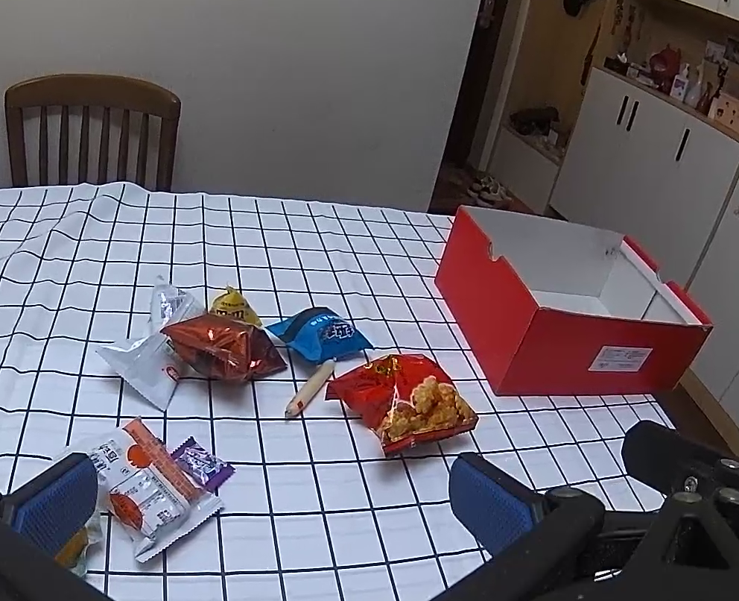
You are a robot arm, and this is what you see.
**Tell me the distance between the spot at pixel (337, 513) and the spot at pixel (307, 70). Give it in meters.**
1.20 m

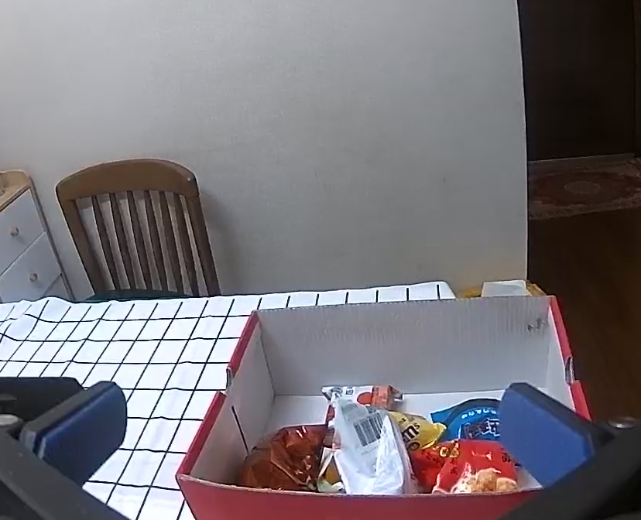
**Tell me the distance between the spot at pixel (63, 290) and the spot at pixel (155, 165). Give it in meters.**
0.51 m

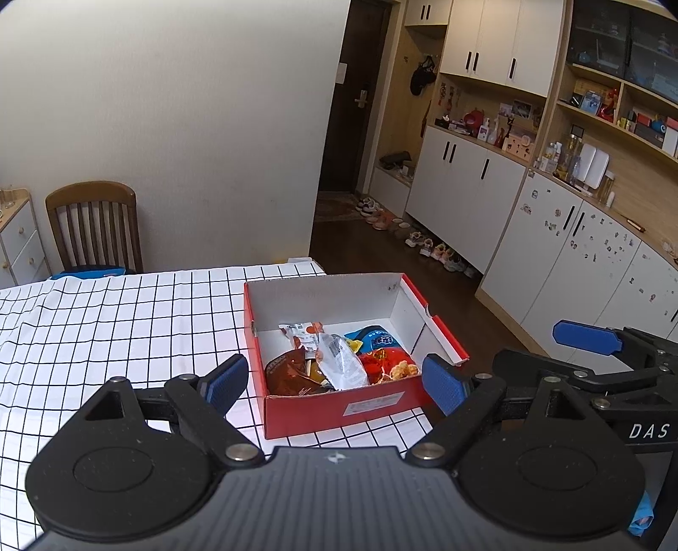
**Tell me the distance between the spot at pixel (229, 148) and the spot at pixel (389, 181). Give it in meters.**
1.99 m

